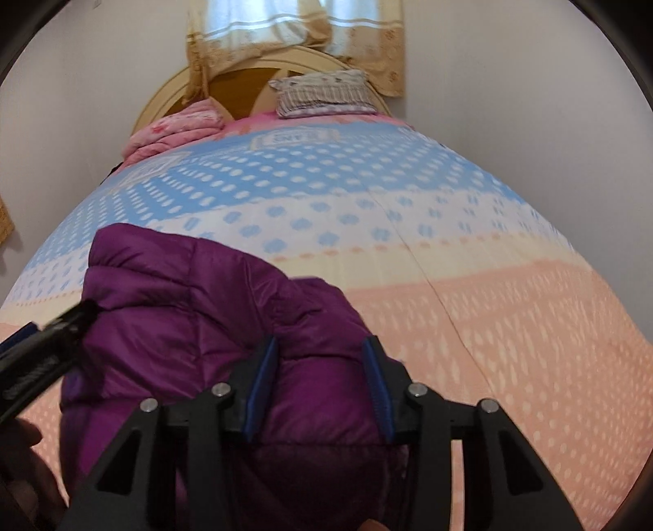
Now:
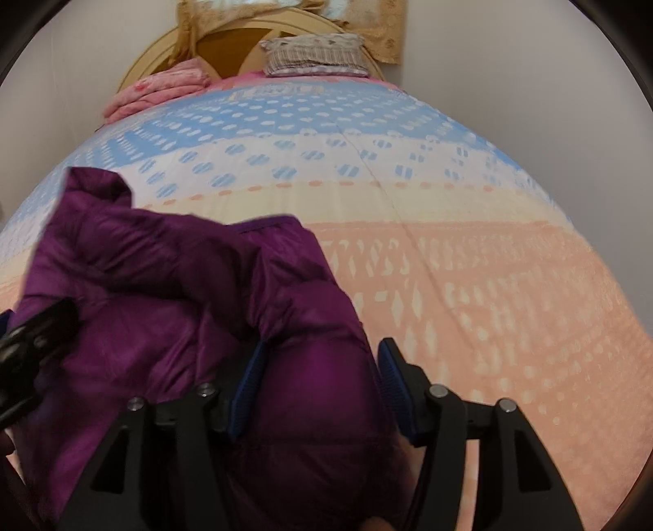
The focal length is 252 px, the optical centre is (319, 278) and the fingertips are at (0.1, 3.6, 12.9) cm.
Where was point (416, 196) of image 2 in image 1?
[436, 255]
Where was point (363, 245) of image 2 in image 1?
[401, 304]
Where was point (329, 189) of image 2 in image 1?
[369, 255]
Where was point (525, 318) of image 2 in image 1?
[525, 348]
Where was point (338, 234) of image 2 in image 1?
[382, 296]
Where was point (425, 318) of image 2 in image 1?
[450, 357]
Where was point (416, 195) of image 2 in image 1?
[437, 254]
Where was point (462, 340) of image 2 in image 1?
[477, 370]
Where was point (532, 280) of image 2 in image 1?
[532, 315]
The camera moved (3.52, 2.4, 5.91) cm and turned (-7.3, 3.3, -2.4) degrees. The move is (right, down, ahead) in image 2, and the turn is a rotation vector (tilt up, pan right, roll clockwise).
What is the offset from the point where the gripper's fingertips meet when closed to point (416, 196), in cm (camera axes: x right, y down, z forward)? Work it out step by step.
Same point in image 1: (436, 255)
Lens distortion: too large to triangulate
Depth ≈ 24.1 cm
Right of the camera ≈ 10.2 cm
Down from the camera ≈ -8.7 cm
Offset = (right, down, depth) - fingertips = (10.2, -8.7, 24.1) - (0.1, 3.6, 12.9) = (10.1, -12.3, 11.2) cm
Between the fingers? no
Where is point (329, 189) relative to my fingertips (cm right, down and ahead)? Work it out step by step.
Same point in image 1: (369, 255)
Lens distortion: too large to triangulate
Depth ≈ 24.3 cm
Right of the camera ≈ 1.0 cm
Down from the camera ≈ -9.0 cm
Offset = (right, down, depth) - fingertips = (1.0, -9.0, 24.3) - (0.1, 3.6, 12.9) = (0.9, -12.6, 11.4) cm
Between the fingers? no
